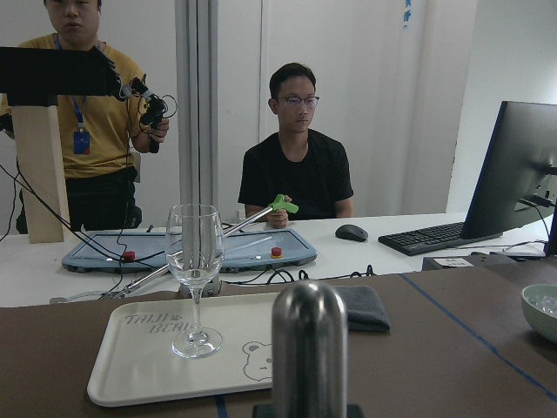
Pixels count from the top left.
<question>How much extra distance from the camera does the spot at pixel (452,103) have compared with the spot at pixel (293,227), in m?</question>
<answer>0.82</answer>
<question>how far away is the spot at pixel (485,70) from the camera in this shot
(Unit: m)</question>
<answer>2.17</answer>
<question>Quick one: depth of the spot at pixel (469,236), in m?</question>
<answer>0.94</answer>
